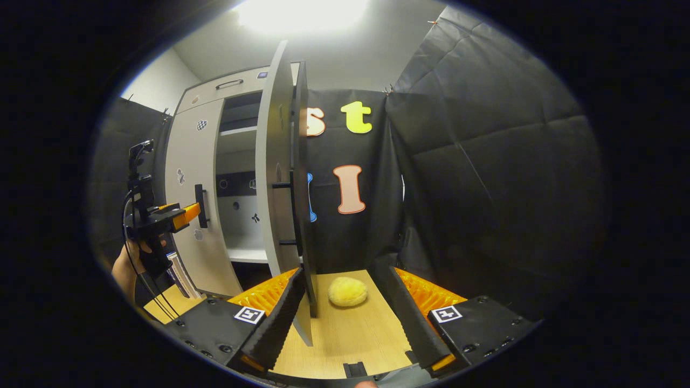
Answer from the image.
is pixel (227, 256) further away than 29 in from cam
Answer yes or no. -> no
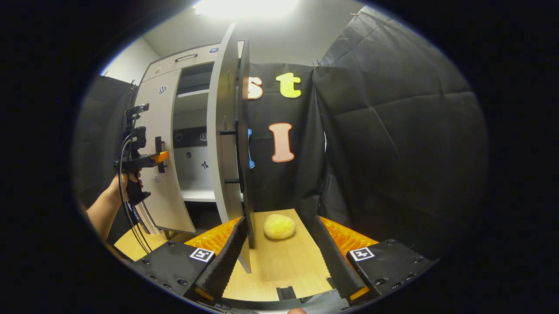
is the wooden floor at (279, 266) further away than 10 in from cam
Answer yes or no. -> yes
